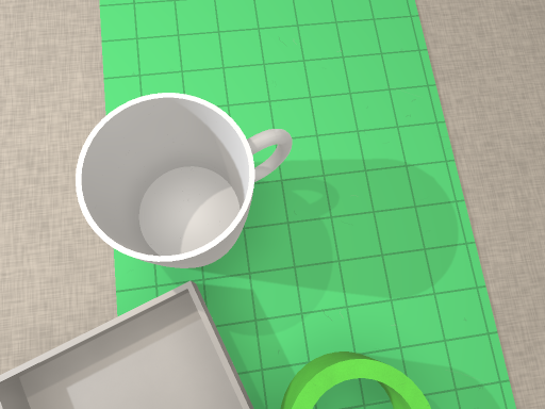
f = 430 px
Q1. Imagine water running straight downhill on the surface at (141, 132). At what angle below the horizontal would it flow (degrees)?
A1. 88 degrees

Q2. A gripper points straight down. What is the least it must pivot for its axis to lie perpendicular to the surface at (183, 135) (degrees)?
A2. 87 degrees

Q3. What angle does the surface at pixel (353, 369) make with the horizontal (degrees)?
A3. 0 degrees

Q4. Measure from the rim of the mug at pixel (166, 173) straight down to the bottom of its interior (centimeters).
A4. 10.7 cm

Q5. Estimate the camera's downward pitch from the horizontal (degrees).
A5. 76 degrees

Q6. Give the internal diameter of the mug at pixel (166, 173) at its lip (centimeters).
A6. 9.2 cm

